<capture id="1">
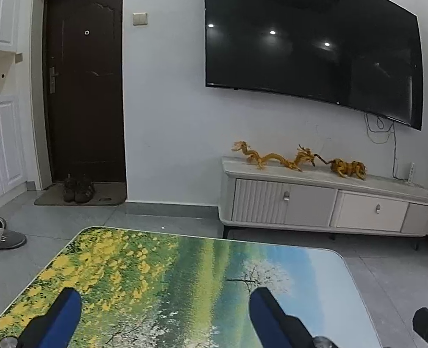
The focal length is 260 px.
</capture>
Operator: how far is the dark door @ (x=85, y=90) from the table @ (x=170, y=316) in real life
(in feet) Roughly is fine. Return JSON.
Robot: {"answer_ft": 7}
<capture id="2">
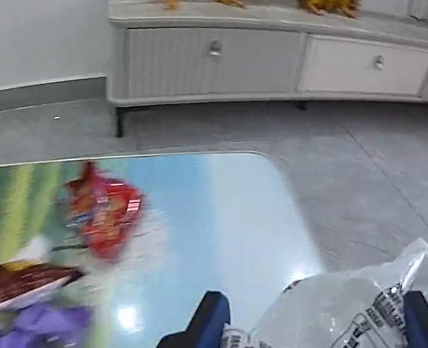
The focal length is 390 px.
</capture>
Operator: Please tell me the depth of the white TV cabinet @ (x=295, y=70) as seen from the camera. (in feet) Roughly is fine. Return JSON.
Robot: {"answer_ft": 4}
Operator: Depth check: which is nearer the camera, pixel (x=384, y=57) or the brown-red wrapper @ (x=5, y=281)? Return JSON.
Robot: {"answer": "brown-red wrapper @ (x=5, y=281)"}
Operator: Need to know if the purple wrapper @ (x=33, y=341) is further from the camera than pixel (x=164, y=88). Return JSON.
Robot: {"answer": false}
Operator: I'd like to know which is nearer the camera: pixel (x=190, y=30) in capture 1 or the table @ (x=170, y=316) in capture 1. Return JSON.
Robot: {"answer": "table @ (x=170, y=316) in capture 1"}
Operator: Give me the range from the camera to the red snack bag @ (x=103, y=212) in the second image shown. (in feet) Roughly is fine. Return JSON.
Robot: {"answer_ft": 1}
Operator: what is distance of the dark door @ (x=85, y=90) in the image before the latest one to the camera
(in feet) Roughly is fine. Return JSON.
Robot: {"answer_ft": 7}
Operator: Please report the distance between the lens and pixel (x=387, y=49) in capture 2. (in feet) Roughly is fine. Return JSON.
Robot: {"answer_ft": 4}
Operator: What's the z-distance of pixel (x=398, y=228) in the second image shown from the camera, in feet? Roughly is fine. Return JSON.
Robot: {"answer_ft": 3}
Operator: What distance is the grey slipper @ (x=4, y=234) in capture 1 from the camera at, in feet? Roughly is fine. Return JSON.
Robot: {"answer_ft": 4}
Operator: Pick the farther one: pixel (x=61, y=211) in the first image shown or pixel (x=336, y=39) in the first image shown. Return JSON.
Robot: {"answer": "pixel (x=61, y=211) in the first image shown"}
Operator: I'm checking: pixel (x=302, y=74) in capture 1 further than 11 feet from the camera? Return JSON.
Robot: {"answer": false}
